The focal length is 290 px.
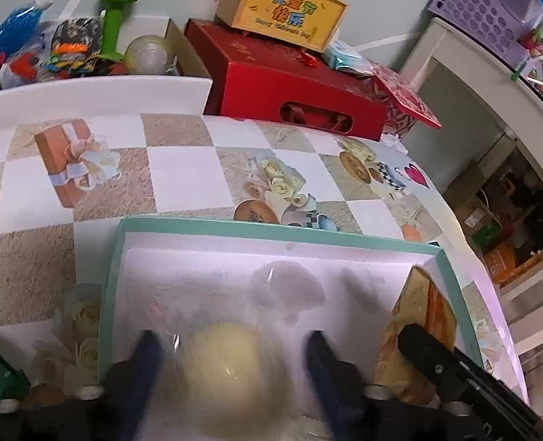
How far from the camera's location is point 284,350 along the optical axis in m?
0.170

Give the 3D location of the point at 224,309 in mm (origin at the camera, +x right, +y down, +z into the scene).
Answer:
(-28, 54, 172)

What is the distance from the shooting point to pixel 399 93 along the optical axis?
0.535 metres

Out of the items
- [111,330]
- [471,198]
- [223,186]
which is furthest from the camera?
[471,198]

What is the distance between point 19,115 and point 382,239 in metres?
0.351

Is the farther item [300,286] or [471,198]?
[471,198]

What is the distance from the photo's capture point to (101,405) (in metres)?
0.053

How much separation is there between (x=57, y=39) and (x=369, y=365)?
0.582m

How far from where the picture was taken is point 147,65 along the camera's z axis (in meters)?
0.299

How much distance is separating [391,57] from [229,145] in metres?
0.704

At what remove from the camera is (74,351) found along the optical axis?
0.121 m

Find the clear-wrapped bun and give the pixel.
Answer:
[228, 375]

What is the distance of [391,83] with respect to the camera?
55.1 centimetres

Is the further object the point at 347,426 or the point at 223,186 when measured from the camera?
the point at 223,186

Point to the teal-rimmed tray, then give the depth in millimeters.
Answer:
(269,230), 194 millimeters

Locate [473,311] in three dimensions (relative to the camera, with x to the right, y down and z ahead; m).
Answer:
(0.226, 0.088, 0.255)

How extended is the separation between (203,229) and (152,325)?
66mm

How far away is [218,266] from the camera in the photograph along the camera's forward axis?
187mm

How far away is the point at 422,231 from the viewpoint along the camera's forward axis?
316 millimetres
